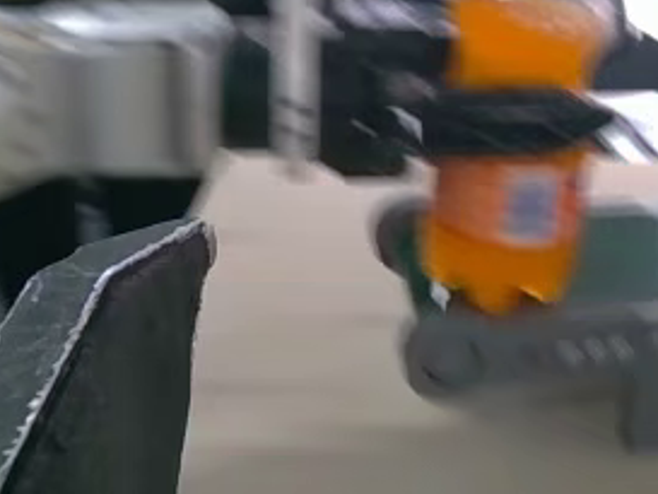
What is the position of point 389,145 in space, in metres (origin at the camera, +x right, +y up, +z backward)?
(0.023, 0.037, -0.349)

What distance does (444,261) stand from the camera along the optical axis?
14.37 inches

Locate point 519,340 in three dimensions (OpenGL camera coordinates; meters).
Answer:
(0.072, -0.035, -0.357)

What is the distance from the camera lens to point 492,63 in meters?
0.330

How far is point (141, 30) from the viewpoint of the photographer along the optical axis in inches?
13.64

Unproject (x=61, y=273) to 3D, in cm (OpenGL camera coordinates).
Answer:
(-2.2, -0.2, -8.5)

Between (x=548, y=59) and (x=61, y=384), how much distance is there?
0.282 metres

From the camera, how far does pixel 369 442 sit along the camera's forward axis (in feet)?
1.340

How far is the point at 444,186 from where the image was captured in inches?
13.76

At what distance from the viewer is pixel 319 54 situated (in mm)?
340

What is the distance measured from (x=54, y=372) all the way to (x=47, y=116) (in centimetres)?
29.4

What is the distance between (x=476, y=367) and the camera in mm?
360

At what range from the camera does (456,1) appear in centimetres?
33.5

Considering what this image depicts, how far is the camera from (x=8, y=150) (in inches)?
13.60
